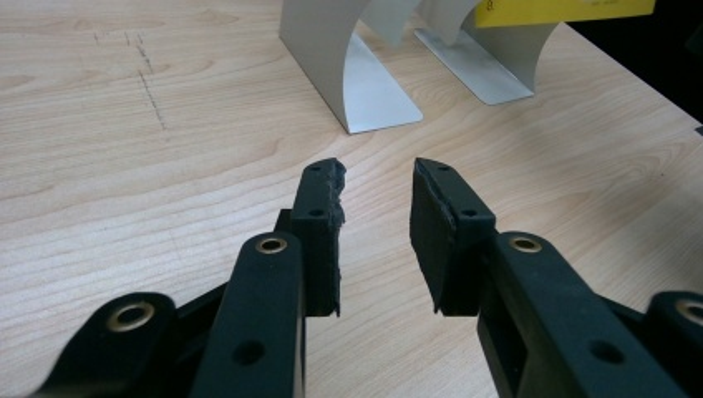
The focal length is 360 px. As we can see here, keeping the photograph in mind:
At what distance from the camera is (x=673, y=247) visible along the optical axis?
313 millimetres

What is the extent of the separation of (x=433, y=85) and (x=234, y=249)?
0.26 m

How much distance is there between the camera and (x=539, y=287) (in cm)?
6.3

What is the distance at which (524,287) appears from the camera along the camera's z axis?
0.206 feet

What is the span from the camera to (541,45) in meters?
0.39

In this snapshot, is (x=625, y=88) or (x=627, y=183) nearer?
(x=627, y=183)

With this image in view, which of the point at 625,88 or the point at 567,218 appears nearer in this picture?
the point at 567,218

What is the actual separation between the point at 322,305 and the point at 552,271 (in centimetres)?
5.1

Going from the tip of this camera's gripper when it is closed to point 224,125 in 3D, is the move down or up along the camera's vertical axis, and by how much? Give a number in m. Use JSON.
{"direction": "up", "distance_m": 0.048}

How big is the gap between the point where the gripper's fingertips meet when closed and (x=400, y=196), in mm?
156

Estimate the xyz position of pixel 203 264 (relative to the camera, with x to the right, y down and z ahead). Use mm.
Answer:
(-80, 35, 192)

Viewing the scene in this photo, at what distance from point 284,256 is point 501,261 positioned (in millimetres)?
44

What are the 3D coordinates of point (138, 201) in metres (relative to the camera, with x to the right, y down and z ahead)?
(-0.121, 0.001, 0.203)

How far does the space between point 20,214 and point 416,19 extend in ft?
1.41

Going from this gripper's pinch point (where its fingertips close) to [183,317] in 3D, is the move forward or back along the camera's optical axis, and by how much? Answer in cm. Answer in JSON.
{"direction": "back", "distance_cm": 4.1}

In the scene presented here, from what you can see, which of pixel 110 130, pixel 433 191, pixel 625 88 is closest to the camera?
pixel 433 191

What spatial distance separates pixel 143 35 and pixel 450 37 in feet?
0.97

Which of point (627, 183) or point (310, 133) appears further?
point (627, 183)

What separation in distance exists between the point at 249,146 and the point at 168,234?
0.270 feet

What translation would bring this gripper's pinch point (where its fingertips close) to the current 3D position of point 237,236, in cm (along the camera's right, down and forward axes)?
(-7.0, 2.6, 10.0)

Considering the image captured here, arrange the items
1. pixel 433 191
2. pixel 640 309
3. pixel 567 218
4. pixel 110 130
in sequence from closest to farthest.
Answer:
pixel 433 191
pixel 110 130
pixel 640 309
pixel 567 218

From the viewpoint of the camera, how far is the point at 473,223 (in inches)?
3.14

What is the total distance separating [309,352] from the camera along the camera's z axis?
181 mm

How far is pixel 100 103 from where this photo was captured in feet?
0.77

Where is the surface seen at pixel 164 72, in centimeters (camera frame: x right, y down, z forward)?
(-14.1, -9.6, 27.0)

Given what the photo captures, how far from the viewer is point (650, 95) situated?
0.51 metres

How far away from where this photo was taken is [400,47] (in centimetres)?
39.0
